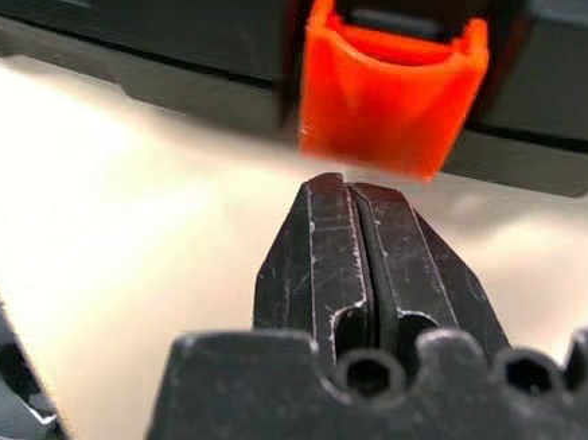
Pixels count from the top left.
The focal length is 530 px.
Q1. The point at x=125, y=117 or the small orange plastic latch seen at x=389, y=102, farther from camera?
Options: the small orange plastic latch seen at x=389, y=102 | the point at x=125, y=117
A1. the point at x=125, y=117

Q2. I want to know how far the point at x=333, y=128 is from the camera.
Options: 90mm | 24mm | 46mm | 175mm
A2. 90mm

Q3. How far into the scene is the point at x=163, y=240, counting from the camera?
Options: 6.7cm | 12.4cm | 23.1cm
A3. 12.4cm

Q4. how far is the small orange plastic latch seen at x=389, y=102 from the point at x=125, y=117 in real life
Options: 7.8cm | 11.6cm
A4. 7.8cm

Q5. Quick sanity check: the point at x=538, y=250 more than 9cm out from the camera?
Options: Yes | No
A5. Yes

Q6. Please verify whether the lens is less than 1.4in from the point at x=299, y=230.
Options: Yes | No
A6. No

